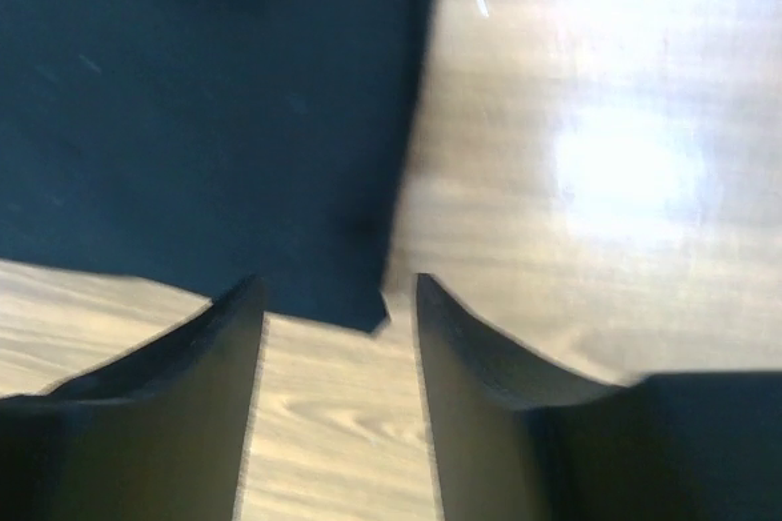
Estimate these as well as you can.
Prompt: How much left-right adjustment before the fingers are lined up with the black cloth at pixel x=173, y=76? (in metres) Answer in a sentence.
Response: Lining my fingers up with the black cloth at pixel x=173, y=76 takes a sideways move of 0.059m to the left.

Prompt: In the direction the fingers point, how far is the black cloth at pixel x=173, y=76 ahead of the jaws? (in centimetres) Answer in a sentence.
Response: The along-axis distance from the fingertips to the black cloth at pixel x=173, y=76 works out to 7.7cm.

